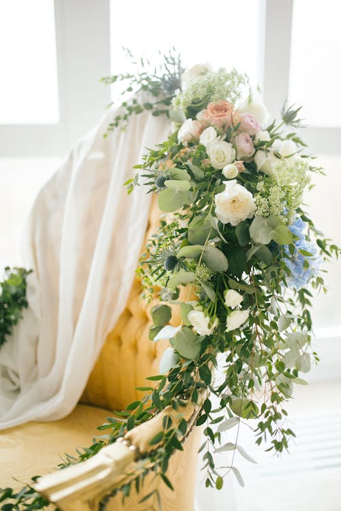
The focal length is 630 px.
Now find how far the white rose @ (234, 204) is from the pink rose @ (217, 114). around 0.252 m
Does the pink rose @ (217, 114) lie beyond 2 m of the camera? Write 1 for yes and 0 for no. 0
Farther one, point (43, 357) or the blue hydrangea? point (43, 357)
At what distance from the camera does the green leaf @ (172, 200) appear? around 1.048 m
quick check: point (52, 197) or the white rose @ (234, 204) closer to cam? the white rose @ (234, 204)
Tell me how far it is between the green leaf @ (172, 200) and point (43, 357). around 0.606 m
